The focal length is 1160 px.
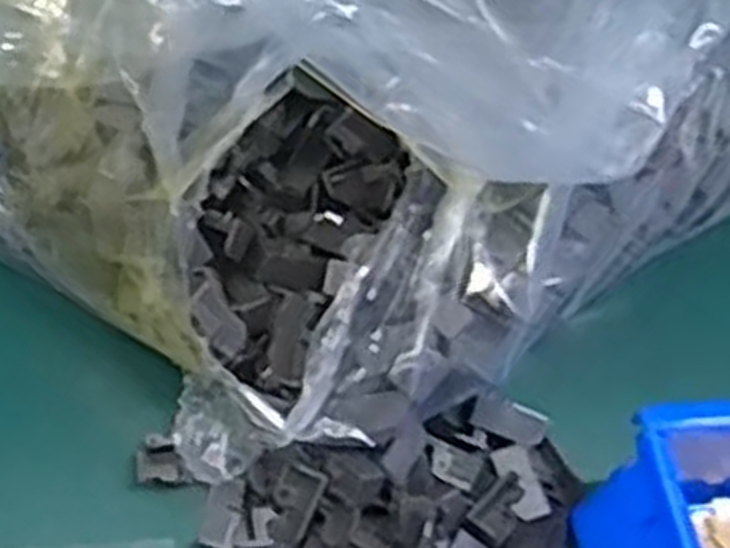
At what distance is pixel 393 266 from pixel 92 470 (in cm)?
10.2

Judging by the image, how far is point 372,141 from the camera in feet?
1.09

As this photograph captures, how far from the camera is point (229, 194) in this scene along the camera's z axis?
0.33m

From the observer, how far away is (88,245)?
0.30 m

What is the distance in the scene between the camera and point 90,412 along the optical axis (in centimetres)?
32.6

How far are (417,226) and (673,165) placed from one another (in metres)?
0.08

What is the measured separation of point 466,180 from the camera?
0.974 feet

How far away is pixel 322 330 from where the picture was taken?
0.30 m

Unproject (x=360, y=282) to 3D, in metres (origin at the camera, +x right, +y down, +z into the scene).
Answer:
(-0.001, 0.002, 0.300)

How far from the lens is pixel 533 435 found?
0.35m

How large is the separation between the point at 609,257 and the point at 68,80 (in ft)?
0.51

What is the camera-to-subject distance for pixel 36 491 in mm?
314

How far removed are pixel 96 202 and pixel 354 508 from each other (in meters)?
0.11

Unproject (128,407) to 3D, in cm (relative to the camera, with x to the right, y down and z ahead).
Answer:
(-6.8, 3.9, 33.0)

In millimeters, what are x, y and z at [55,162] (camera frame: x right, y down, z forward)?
(-81, -29, 295)

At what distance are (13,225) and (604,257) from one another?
0.16 meters

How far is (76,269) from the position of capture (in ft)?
1.02

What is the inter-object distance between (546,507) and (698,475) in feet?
0.16
